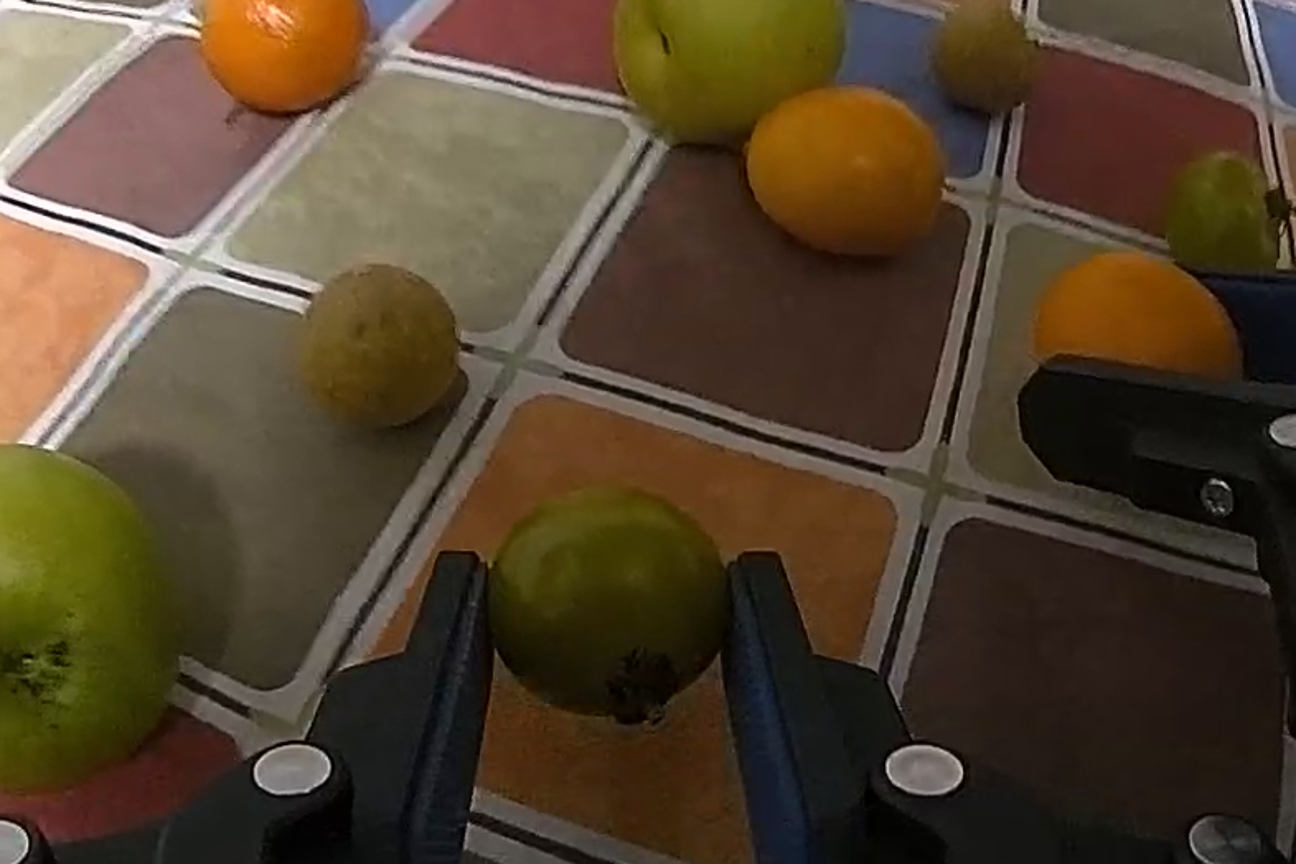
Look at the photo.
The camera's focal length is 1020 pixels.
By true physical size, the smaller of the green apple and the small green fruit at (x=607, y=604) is the small green fruit.
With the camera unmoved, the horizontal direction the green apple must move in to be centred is right.
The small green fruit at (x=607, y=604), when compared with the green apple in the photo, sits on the right.
